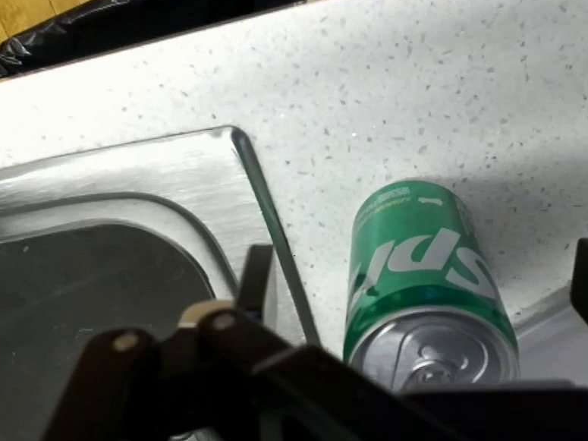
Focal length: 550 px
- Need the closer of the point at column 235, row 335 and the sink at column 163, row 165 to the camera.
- the point at column 235, row 335
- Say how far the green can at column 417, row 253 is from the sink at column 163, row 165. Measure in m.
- 0.137 m
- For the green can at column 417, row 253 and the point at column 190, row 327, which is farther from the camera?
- the green can at column 417, row 253
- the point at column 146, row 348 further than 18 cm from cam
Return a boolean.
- false
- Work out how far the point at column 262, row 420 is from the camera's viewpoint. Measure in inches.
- 3.9 in
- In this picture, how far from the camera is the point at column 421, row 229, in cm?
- 20.6 cm
